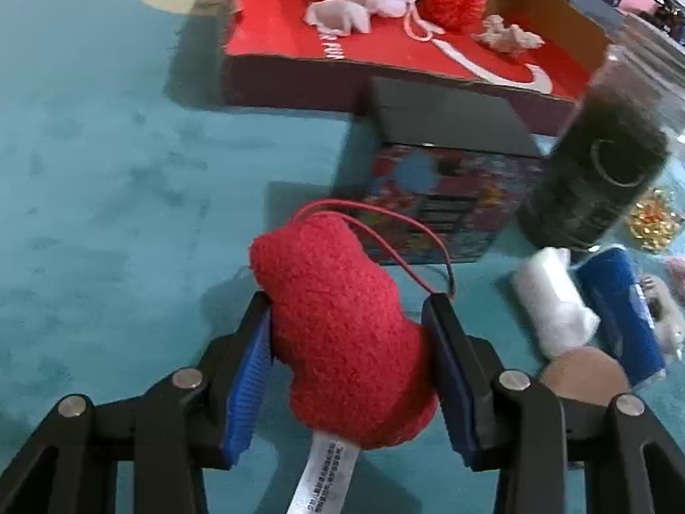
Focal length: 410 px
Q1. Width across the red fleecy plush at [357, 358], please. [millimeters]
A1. 36

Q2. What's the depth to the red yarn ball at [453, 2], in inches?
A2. 15

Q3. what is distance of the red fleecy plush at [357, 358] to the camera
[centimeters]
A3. 9

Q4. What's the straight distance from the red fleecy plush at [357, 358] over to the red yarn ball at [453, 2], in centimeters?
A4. 39

